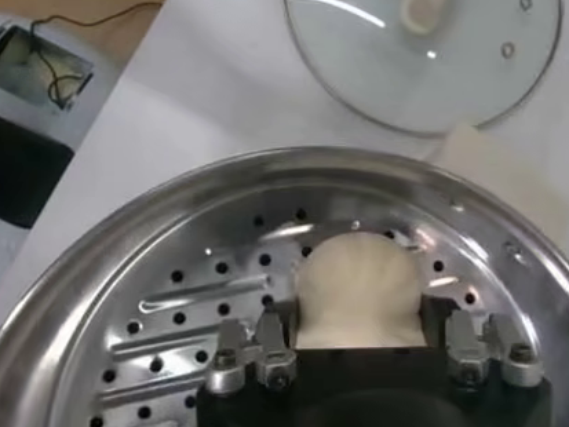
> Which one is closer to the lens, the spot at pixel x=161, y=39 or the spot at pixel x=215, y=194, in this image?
The spot at pixel x=215, y=194.
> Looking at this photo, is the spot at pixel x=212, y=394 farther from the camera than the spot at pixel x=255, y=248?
No.
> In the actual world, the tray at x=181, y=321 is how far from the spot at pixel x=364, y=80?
About 0.273 meters.
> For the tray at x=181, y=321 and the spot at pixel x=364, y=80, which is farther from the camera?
The spot at pixel x=364, y=80.
